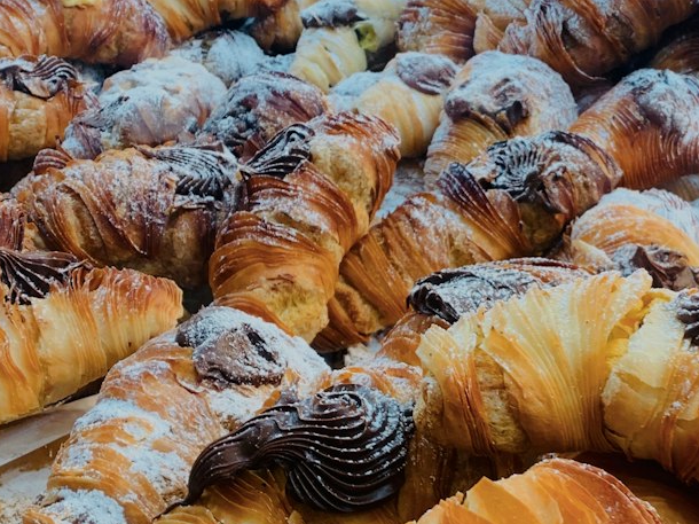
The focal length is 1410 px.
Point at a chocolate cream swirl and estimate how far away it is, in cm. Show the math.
Position in the image: (320, 450)
Edges: (195, 463), (410, 440)
Size in the image = sqrt((410 - 195)^2 + (463 - 440)^2) = 216 px
True size: about 6.8 cm
Distance from the camera = focal length * true size / size in the image = 1410 * 6.8 / 216 = 44.4 cm
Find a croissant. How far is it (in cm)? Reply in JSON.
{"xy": [644, 389], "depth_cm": 41.4}
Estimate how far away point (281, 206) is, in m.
0.620
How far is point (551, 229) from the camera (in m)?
0.622
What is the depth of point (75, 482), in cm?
50.1
